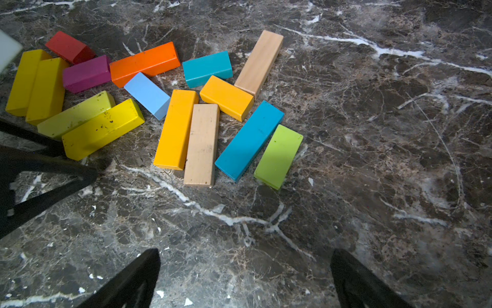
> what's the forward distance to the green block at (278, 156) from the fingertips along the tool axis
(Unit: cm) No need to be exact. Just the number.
10
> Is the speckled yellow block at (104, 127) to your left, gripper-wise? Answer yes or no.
yes
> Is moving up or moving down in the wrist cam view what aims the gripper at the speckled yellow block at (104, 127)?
up
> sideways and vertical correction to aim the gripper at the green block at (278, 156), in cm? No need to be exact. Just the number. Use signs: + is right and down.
(4, -1)
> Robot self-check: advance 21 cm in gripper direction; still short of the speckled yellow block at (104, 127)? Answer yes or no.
no
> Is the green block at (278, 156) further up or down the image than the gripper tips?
up
